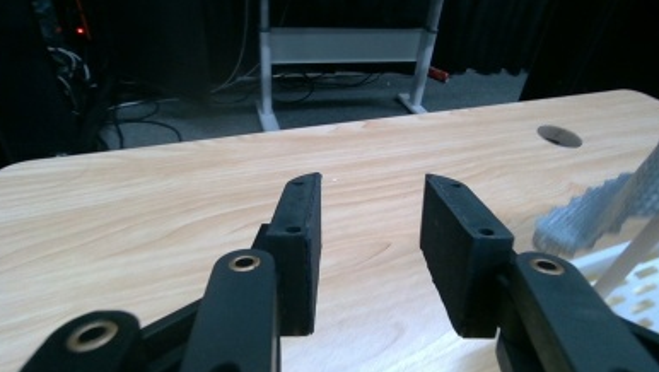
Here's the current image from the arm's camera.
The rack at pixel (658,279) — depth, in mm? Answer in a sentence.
The distance from the camera to the rack at pixel (658,279) is 248 millimetres.
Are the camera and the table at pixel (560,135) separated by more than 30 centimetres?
Yes.
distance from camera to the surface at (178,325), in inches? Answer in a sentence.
The distance between the lens and the surface at (178,325) is 2.5 inches.
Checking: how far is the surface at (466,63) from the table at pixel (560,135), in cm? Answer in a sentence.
The distance of the surface at (466,63) from the table at pixel (560,135) is about 200.4 centimetres.
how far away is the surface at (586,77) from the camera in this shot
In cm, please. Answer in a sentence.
Looking through the camera, the surface at (586,77) is about 130.1 centimetres away.
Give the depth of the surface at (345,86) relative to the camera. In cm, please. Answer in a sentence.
Measured from the camera, the surface at (345,86) is 193.6 centimetres away.
